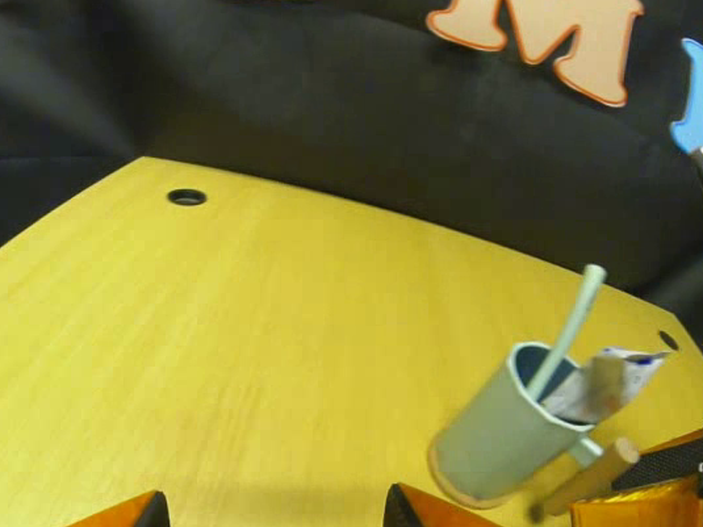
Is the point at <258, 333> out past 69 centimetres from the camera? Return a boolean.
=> False
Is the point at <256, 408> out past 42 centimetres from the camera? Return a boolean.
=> False
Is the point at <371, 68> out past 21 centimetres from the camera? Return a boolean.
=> True
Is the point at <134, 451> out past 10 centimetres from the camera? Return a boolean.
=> True
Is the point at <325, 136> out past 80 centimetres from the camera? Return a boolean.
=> False
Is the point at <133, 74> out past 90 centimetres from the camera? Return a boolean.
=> False
